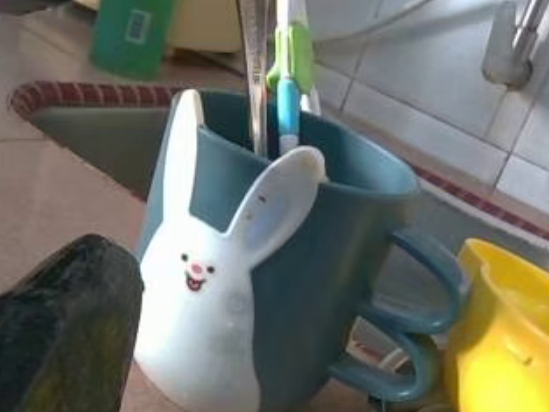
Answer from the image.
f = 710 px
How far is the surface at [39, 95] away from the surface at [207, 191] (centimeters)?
34.9 centimeters.
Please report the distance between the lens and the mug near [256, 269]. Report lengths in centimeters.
20.2 centimeters.
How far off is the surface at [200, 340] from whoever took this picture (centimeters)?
21.6 centimeters.
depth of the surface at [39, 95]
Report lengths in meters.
0.510 meters.
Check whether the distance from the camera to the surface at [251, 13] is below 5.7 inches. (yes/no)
No.
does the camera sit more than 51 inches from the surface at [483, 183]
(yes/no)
No.
